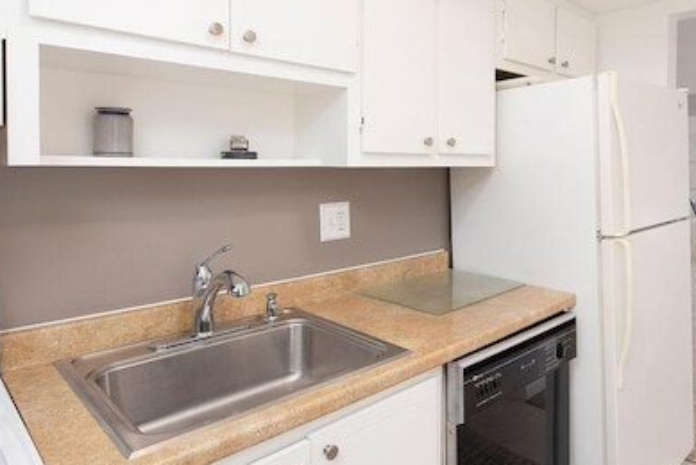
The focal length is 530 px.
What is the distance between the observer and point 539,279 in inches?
75.2

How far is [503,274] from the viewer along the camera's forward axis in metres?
2.06

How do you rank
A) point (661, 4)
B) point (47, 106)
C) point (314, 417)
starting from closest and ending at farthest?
point (314, 417) < point (47, 106) < point (661, 4)

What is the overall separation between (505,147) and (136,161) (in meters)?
1.27

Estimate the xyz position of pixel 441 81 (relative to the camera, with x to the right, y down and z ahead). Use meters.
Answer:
(0.32, -0.52, 1.76)

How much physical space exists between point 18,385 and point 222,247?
1.83 feet

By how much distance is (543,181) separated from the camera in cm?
184

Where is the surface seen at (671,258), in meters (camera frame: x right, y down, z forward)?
(1.29, 0.11, 1.96)

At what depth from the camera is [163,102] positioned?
62.5 inches

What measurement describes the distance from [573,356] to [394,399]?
82cm

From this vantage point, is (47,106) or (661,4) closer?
(47,106)

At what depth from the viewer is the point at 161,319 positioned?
160 centimetres

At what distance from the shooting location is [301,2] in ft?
4.67

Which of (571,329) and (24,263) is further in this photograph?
(571,329)

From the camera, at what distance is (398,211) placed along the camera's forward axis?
215cm

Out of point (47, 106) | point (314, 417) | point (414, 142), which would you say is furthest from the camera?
point (414, 142)

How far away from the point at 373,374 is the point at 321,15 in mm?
956

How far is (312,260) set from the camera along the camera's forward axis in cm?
192

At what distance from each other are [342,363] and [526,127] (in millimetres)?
1064

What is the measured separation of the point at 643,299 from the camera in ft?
5.94

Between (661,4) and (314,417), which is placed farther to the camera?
(661,4)

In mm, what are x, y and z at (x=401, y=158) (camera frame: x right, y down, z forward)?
(179, -241, 1705)

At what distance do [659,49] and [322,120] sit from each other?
5.72ft
